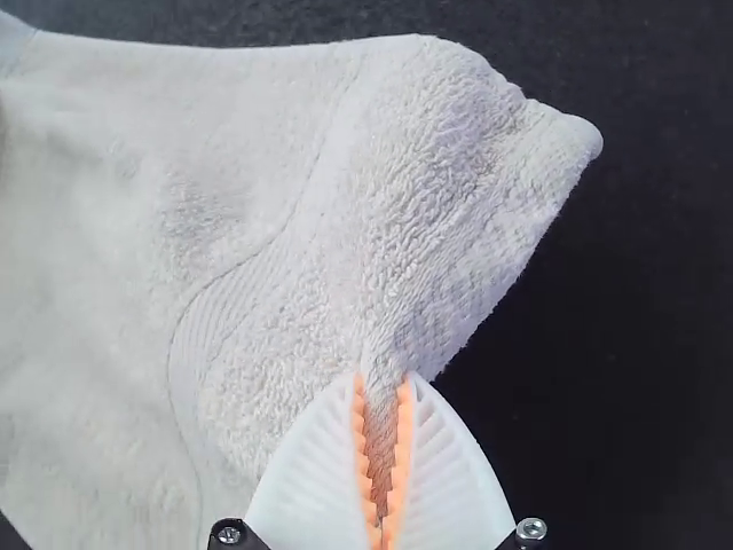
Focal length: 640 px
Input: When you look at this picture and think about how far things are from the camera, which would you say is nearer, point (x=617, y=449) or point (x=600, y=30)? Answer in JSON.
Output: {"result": "point (x=617, y=449)"}
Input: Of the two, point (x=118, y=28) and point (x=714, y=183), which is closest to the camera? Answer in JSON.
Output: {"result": "point (x=714, y=183)"}
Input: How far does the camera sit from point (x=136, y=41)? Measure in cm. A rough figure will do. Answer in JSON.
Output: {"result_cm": 29}
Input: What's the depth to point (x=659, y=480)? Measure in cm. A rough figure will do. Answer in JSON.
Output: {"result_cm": 17}
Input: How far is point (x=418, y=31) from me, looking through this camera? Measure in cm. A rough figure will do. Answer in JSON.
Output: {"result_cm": 24}
